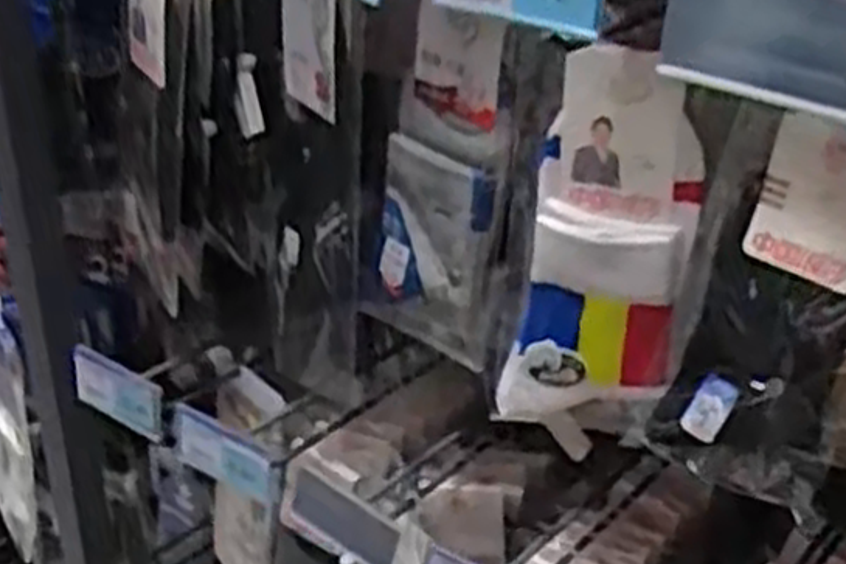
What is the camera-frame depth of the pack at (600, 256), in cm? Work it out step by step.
Opposite edges: (624, 47), (553, 416)
True size across the view ≈ 20.8 cm
Size in the image = √((624 - 553)² + (416 - 47)²) = 376 px
Focal length ≈ 1200 px
Depth = focal length × true size / size in the image = 1200 × 20.8 / 376 = 66.4 cm
